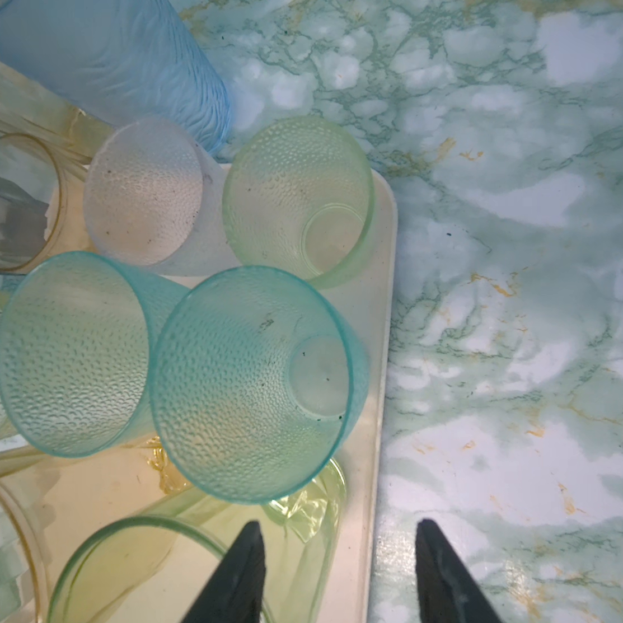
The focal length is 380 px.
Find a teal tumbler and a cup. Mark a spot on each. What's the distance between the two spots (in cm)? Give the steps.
Teal tumbler: at (85, 313), depth ≈ 15.5 cm
Cup: at (153, 187), depth ≈ 19.1 cm
Gap in the image plane ≈ 6.2 cm
Depth gap = 19.1 − 15.5 = 3.6 cm
Total distance = √(gap in the image plane² + depth gap²) = √(6.2² + 3.6²) = 7.2 cm
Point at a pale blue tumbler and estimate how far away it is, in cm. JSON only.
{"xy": [115, 54], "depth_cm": 17.5}
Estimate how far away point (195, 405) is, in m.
0.142
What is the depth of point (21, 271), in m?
0.212
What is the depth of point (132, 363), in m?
0.150
